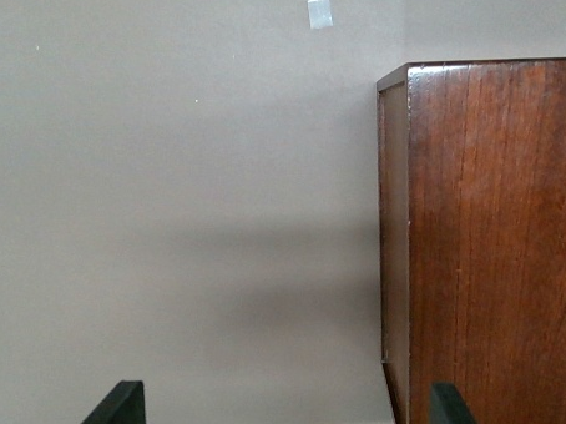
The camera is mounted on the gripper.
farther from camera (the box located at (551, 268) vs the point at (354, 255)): The point at (354, 255)
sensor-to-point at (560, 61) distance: 12.5 in
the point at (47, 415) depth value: 25.3 in
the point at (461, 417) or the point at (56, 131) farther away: The point at (56, 131)
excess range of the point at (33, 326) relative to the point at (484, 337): 10.2 in
